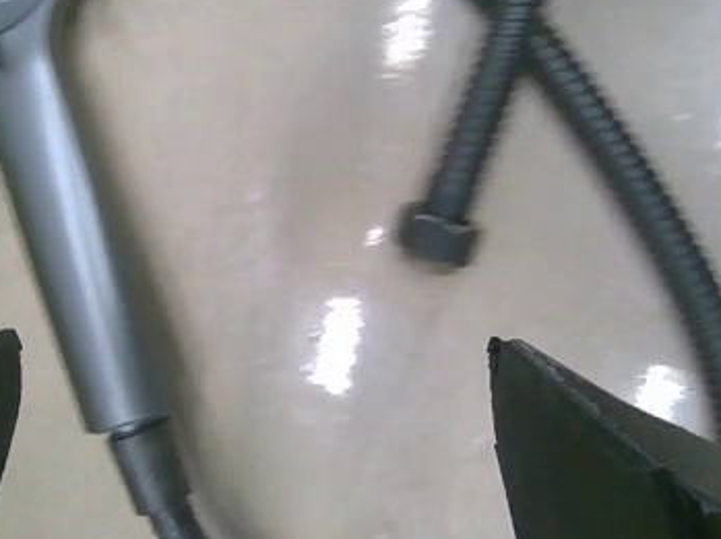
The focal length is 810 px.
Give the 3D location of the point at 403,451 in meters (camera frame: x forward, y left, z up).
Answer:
(0.266, -0.014, -0.059)

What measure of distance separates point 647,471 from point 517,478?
0.148ft

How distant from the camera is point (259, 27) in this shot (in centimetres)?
24.9

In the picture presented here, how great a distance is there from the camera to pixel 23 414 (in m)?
0.29

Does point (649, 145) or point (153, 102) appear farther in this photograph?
point (153, 102)

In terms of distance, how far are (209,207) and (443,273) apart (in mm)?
79

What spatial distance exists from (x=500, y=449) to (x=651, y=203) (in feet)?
0.38

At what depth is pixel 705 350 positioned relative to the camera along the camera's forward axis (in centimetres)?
23.6

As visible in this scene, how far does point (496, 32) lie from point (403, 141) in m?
0.04

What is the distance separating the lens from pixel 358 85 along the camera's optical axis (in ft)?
0.81

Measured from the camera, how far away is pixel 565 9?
234mm

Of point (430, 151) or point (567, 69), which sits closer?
point (567, 69)

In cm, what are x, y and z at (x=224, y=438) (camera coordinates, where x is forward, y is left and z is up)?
(27.6, 4.7, -5.8)

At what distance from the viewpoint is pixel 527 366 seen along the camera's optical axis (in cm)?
13.2

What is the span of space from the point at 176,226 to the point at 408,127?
3.28 inches

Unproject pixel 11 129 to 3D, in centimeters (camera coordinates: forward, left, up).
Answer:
(24.6, 11.1, 4.5)

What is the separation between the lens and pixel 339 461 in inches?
10.66

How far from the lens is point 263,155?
10.09 inches

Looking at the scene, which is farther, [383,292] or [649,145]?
[383,292]

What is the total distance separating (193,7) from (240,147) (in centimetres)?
4.8

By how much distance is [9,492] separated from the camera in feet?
0.97
